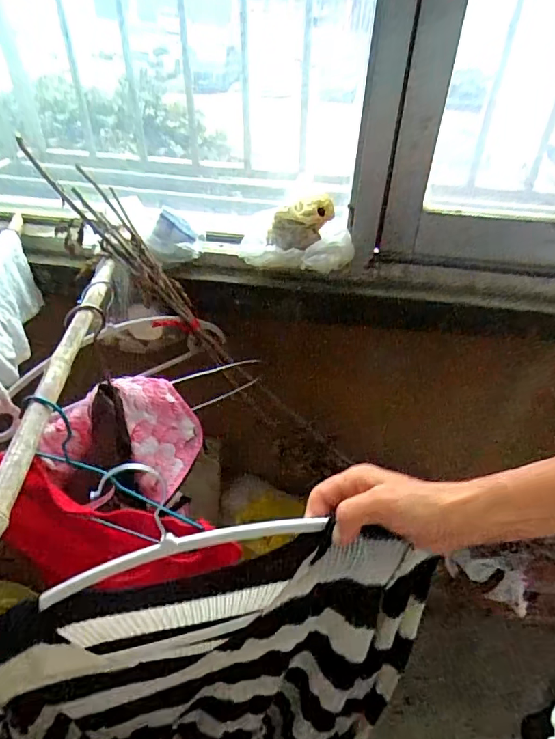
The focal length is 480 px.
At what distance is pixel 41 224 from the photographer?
2.629 ft

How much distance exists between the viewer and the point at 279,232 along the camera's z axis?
699 millimetres

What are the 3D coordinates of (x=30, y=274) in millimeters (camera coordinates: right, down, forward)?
(-408, -158, 788)

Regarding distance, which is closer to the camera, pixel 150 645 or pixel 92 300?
pixel 150 645

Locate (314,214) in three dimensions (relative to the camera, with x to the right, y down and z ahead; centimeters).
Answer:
(5.5, -22.9, 70.2)

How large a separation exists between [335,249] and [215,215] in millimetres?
382

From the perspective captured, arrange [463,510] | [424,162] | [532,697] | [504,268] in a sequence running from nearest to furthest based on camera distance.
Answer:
[463,510] → [424,162] → [504,268] → [532,697]

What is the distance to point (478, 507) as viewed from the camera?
35.9 centimetres

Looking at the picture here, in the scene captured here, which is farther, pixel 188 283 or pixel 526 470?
pixel 188 283

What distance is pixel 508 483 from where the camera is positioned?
1.197ft

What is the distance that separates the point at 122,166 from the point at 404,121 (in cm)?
72.4

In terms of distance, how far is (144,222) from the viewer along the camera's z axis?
951 mm

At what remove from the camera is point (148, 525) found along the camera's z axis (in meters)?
0.559

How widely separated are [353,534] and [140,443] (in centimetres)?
40.4

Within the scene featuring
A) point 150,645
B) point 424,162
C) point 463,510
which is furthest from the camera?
point 424,162

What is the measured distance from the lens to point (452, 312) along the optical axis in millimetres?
748

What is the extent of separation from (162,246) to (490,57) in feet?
2.245

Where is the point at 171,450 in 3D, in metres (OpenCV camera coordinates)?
(-0.162, 0.123, 0.726)

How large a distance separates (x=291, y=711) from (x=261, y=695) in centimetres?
10.8

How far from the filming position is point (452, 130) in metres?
0.942

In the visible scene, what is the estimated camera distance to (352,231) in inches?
28.53

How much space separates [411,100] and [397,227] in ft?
0.539

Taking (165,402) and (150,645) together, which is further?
(165,402)
